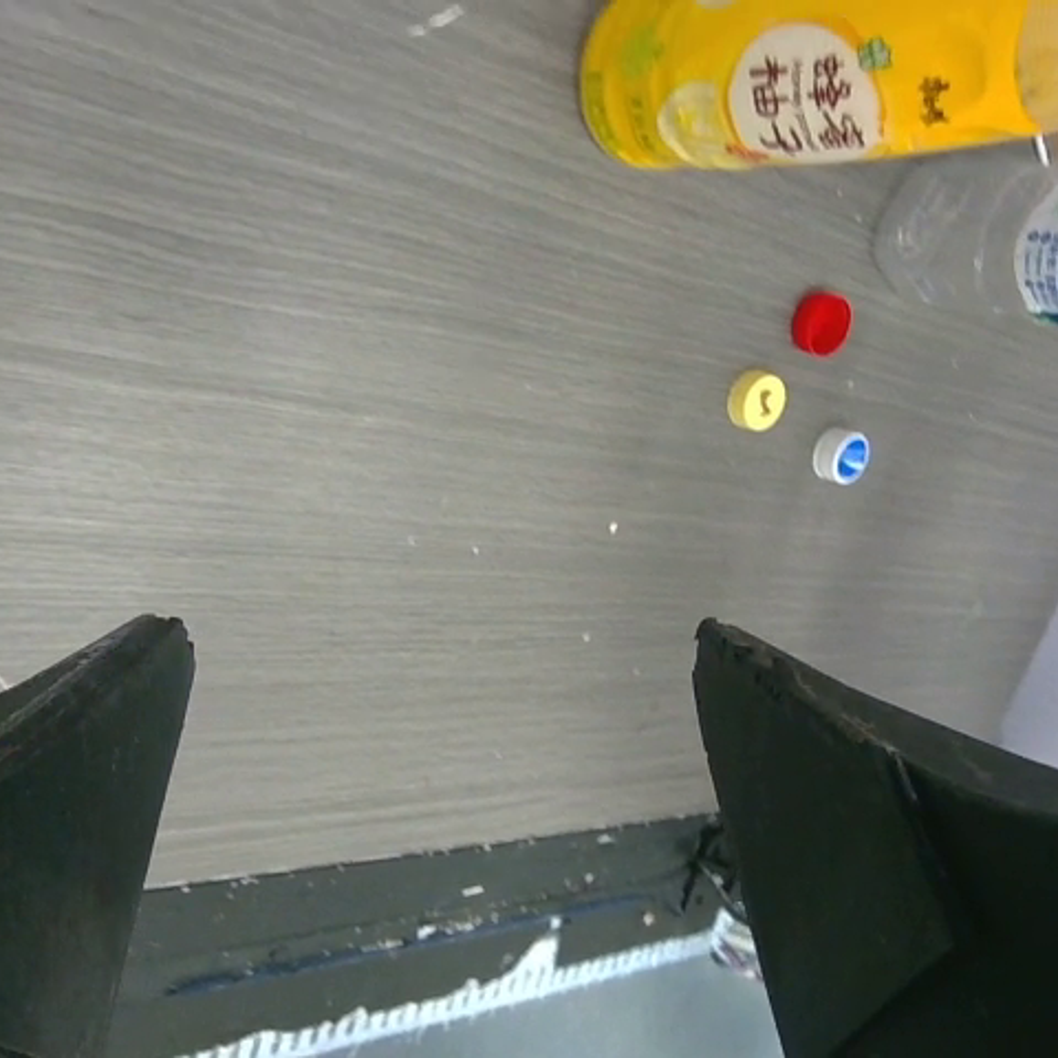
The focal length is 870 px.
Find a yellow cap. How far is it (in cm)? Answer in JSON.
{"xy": [759, 395], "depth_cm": 44.2}
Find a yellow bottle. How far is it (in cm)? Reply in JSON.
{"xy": [691, 82], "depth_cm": 29.2}
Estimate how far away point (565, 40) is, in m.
0.336
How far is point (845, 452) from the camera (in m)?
0.487
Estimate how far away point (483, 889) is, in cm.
49.2
